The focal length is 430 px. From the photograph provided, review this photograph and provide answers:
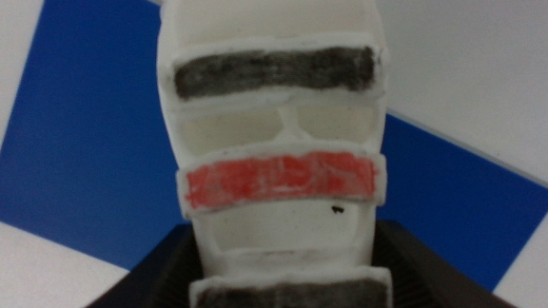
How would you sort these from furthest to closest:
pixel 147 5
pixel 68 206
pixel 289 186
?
pixel 68 206, pixel 147 5, pixel 289 186

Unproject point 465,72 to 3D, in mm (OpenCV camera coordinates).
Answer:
(71, -30, 160)

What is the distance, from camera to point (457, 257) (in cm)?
18.4

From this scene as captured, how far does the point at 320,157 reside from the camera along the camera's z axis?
0.290 feet

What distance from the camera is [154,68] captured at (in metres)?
0.162

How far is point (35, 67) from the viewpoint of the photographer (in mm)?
161

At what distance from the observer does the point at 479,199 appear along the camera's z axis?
17.6 centimetres

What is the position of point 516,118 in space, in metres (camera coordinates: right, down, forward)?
(0.092, -0.014, 0.166)

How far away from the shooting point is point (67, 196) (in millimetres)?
178

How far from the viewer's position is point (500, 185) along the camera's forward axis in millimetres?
174

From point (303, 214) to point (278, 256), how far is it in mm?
10

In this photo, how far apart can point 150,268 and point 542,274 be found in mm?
172

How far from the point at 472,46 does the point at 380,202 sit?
6.6cm

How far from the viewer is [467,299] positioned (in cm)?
7.8

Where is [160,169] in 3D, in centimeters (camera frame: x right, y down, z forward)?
(-4.6, 0.6, 17.4)

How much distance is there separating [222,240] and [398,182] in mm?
102

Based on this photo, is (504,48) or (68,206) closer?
(504,48)

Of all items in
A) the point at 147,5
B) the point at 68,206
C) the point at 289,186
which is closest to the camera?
the point at 289,186

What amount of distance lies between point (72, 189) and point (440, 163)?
149 millimetres

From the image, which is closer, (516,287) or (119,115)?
(119,115)

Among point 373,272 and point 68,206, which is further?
point 68,206

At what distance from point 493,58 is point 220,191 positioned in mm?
123

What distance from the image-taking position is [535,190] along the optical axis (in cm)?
17.5
